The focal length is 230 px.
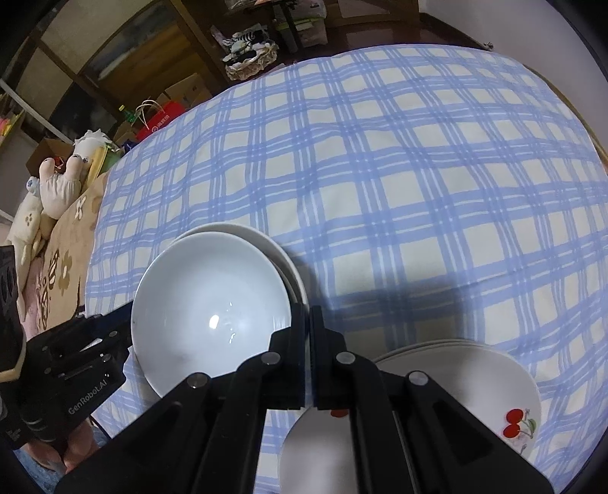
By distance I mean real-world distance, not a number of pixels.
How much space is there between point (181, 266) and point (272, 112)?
20.8 cm

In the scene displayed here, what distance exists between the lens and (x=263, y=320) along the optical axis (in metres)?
0.150

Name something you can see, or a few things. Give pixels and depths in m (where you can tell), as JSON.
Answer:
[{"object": "beige flowered blanket", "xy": [64, 244]}, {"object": "woven basket", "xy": [252, 61], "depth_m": 0.808}]

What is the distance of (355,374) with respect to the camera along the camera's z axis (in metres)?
0.068

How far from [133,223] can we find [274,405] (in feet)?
1.093

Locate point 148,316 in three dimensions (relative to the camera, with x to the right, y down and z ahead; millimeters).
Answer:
(-113, 47, 138)

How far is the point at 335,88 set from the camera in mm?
234

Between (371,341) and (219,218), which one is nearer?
(371,341)

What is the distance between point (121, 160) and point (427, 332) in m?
0.571

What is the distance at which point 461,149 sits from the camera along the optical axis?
0.533ft

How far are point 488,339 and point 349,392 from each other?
12.2cm

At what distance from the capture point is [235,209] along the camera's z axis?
0.214 metres

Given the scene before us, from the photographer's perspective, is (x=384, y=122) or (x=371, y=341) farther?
(x=384, y=122)

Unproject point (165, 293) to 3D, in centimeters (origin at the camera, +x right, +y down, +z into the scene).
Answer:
(-10.0, 3.0, 14.8)

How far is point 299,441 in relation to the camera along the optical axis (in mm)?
111

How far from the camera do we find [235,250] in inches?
5.47

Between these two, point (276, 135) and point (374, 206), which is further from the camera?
point (276, 135)

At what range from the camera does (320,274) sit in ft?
0.555
